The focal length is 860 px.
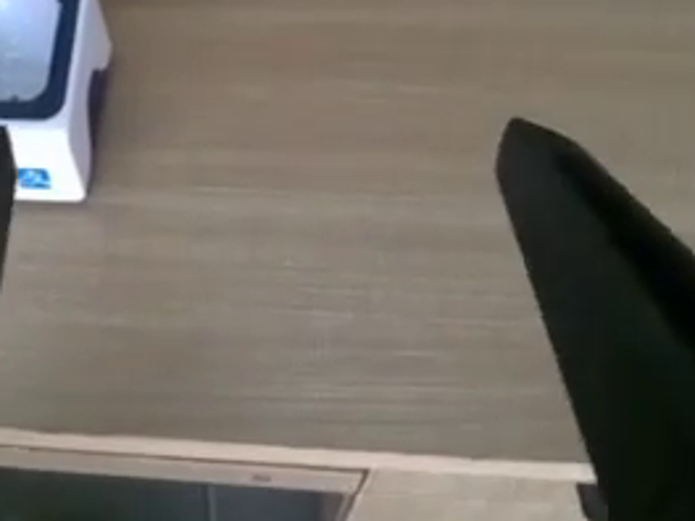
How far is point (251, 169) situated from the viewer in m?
0.458

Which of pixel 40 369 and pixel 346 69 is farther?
pixel 346 69

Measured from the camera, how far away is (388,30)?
513 mm

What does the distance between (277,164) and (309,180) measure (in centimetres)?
1.9

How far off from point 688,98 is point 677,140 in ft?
0.102

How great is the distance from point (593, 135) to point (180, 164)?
0.224m

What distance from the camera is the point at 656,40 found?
0.531 m

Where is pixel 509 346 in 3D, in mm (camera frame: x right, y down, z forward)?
(74, 40, 434)

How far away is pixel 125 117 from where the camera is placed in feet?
1.525

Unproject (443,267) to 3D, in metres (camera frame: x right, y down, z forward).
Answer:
(0.046, 0.002, 0.447)

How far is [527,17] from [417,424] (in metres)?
0.259

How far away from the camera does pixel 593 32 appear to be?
52.9 cm

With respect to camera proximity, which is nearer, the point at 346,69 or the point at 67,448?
the point at 67,448

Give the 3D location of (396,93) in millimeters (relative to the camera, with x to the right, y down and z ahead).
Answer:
(26, -94, 492)

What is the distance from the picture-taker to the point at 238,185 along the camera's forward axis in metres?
0.453

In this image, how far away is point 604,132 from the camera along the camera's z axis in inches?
19.58

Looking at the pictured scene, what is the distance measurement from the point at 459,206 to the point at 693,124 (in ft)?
0.469

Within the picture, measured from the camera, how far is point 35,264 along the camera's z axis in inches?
16.47

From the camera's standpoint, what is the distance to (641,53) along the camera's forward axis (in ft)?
1.724

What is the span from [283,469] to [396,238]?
128 mm
